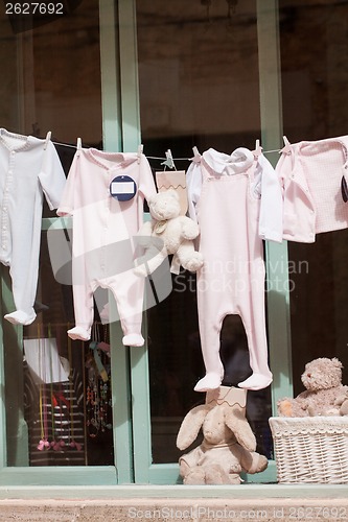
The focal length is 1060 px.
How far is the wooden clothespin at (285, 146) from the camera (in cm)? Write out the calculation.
Edges: (284, 135), (280, 154)
Physical size ≈ 8.5 cm
Apparent size = √((284 − 280)² + (154 − 135)²) = 19 px
Distance = focal length × physical size ÷ apparent size = 1060 × 8.5 ÷ 19 = 474.2 cm
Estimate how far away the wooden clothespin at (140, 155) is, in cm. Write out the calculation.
Edges: (140, 143), (139, 164)
Physical size ≈ 9.5 cm
Apparent size = √((140 − 139)² + (164 − 143)²) = 21 px
Distance = focal length × physical size ÷ apparent size = 1060 × 9.5 ÷ 21 = 479.5 cm
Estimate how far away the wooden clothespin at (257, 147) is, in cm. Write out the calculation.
Edges: (257, 139), (257, 157)
Physical size ≈ 8.3 cm
Apparent size = 157 − 139 = 18 px
Distance = focal length × physical size ÷ apparent size = 1060 × 8.3 ÷ 18 = 488.8 cm
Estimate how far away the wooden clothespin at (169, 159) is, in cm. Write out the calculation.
Edges: (168, 149), (174, 170)
Physical size ≈ 10.6 cm
Apparent size = √((174 − 168)² + (170 − 149)²) = 22 px
Distance = focal length × physical size ÷ apparent size = 1060 × 10.6 ÷ 22 = 510.7 cm
